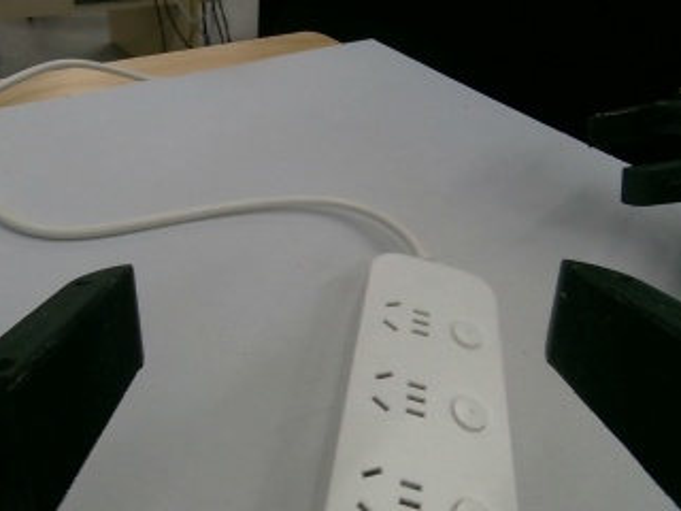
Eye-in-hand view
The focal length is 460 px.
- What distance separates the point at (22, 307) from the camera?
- Roughly 8.4 in from the viewpoint.
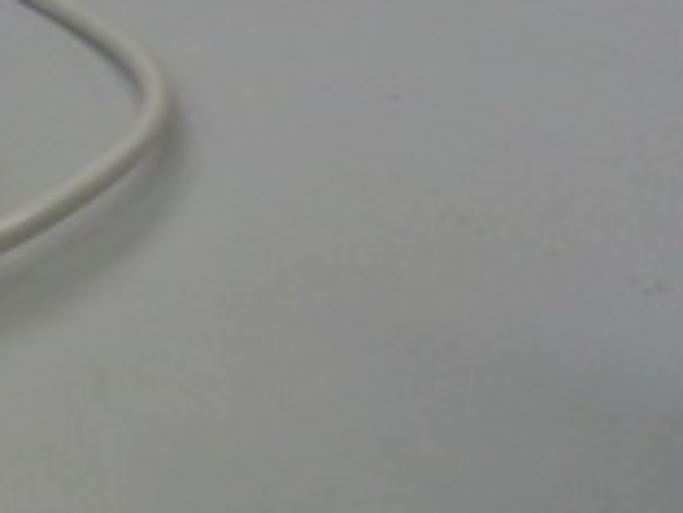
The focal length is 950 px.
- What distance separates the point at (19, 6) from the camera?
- Roughly 12.9 in from the viewpoint.
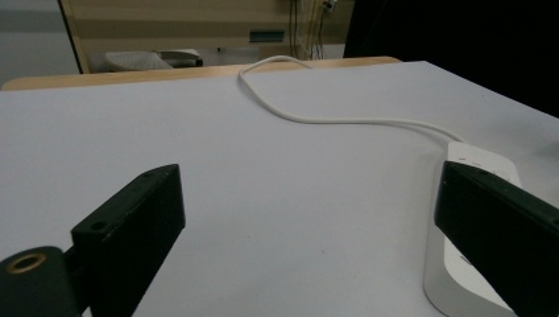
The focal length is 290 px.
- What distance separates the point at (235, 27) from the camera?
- Roughly 54.7 in from the viewpoint.
